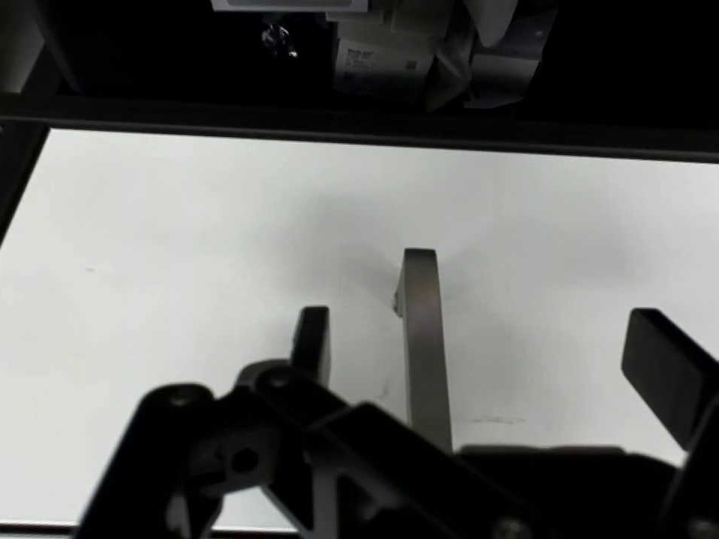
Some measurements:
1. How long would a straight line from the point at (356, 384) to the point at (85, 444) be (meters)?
0.093 m
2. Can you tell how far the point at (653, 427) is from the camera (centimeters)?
19.2 cm
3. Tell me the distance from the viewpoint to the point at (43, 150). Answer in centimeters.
25.3 cm
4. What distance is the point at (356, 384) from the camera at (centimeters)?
19.9 cm
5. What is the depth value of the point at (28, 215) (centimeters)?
23.4 cm
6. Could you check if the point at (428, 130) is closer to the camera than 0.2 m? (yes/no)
no
